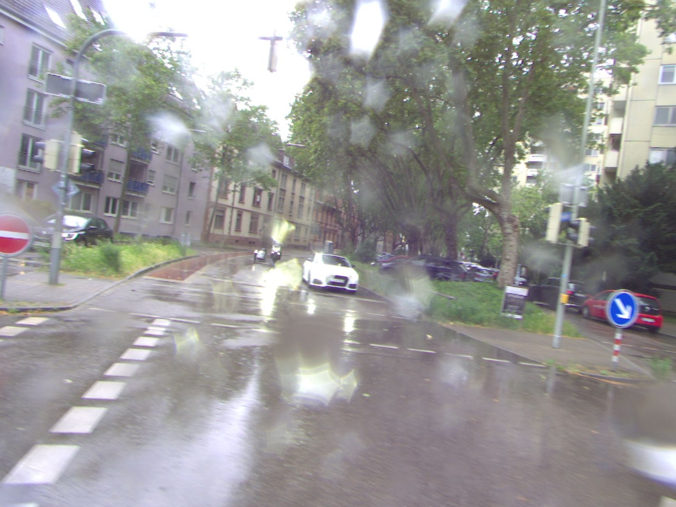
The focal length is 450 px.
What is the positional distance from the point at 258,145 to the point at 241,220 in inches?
689

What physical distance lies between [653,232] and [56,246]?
87.7 feet

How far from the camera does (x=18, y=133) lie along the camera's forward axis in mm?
29769

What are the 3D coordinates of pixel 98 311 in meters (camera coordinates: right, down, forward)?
(-3.97, 0.93, 7.90)

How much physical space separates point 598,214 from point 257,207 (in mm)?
43359

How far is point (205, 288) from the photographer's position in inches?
502

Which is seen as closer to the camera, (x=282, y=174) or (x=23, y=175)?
(x=23, y=175)

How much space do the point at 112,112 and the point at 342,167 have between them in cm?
1985

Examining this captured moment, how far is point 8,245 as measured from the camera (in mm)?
7408

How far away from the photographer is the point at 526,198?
65623 mm

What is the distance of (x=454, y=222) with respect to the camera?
82.6ft

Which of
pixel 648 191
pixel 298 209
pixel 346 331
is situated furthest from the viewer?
pixel 298 209

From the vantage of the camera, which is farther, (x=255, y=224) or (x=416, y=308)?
(x=255, y=224)

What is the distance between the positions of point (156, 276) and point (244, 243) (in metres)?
44.3

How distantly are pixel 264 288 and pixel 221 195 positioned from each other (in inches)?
1550

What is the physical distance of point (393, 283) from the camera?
1775cm

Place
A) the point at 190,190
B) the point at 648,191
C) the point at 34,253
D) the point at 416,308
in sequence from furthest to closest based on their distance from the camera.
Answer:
the point at 190,190 > the point at 648,191 > the point at 416,308 > the point at 34,253

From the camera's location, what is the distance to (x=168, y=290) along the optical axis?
11465mm

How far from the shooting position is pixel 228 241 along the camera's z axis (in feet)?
178

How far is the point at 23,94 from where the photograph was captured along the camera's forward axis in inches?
1172

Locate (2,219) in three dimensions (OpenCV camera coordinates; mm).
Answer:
(-5102, -500, 7378)

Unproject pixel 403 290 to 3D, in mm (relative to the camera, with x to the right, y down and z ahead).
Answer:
(2338, 1254, 15943)

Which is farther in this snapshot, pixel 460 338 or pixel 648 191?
pixel 648 191
